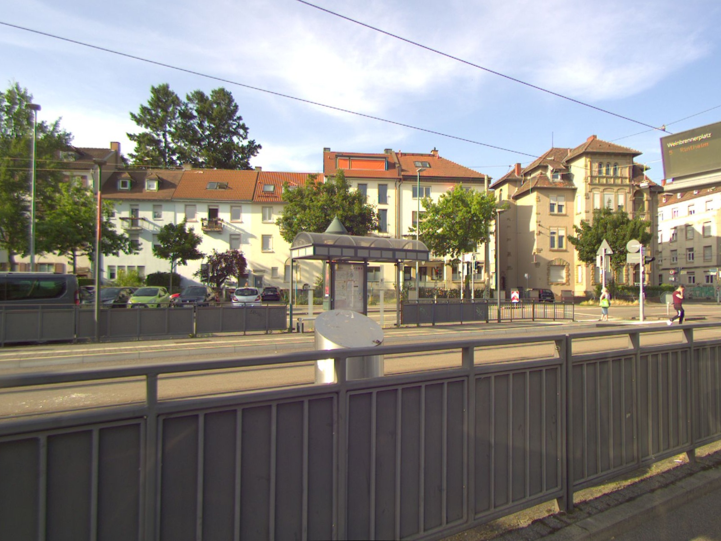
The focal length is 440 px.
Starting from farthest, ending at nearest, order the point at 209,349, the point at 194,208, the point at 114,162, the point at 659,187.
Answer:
the point at 114,162, the point at 194,208, the point at 209,349, the point at 659,187

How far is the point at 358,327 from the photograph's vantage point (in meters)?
14.1

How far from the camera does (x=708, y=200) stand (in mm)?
62299

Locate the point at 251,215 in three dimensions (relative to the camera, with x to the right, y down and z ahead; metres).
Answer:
(-11.51, -5.58, 46.84)

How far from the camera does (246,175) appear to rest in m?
49.9

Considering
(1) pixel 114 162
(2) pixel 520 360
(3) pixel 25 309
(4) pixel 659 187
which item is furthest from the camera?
(1) pixel 114 162

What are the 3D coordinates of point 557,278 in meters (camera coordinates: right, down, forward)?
(22.33, 0.89, 50.07)

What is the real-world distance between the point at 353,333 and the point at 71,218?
18.6m

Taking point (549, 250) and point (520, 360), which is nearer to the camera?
point (520, 360)

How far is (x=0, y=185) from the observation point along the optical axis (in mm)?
32009

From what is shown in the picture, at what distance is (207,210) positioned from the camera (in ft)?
166

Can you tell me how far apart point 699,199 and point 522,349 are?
2778 inches

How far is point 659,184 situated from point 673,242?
75.9 meters

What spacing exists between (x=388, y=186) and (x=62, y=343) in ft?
133

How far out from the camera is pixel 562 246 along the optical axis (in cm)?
5024

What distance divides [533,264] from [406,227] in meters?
15.1

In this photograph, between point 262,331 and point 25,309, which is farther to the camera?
point 262,331

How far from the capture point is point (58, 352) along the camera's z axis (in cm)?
880

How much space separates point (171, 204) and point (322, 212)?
19.5 meters

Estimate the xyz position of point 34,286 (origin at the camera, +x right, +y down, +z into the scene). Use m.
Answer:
(-8.94, 0.44, 12.24)

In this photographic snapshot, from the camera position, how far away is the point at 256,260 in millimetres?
46789

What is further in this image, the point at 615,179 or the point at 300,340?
the point at 615,179

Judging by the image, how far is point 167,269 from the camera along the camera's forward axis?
4265 centimetres
